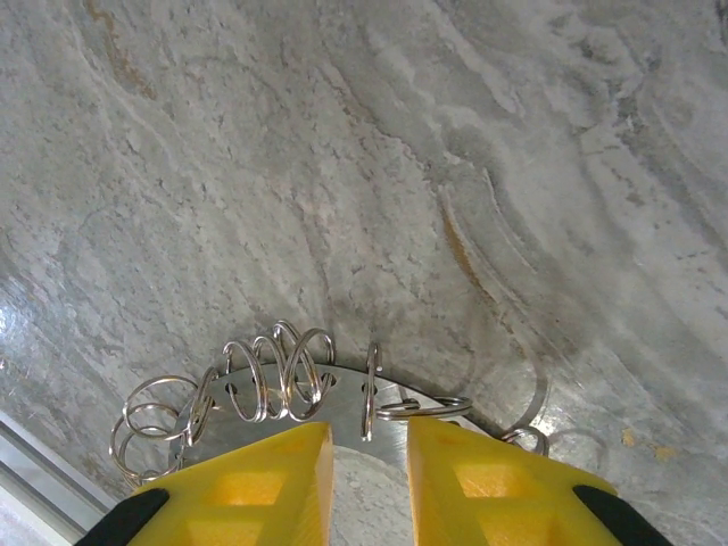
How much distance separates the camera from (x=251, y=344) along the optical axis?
127mm

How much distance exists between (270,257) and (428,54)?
6.0cm

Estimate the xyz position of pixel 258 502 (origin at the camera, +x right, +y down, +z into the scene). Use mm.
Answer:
(-18, 38, 73)

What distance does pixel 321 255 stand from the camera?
0.108m

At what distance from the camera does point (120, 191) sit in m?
0.123

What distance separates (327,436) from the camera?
0.085 meters

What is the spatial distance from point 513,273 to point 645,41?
0.152 feet

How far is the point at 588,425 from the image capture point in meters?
0.101

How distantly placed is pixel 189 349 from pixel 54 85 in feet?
0.267

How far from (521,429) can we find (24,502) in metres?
0.245

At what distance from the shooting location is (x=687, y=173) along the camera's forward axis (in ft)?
0.254

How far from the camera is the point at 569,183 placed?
3.32 inches

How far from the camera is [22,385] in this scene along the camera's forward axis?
177 mm

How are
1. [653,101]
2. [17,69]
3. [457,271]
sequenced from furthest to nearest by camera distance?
[17,69] > [457,271] > [653,101]

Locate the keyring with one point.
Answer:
[262,382]

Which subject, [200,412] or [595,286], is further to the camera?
[200,412]

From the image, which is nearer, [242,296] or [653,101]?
[653,101]

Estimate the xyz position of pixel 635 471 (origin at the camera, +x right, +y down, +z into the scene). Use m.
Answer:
(0.062, 0.046, 0.101)
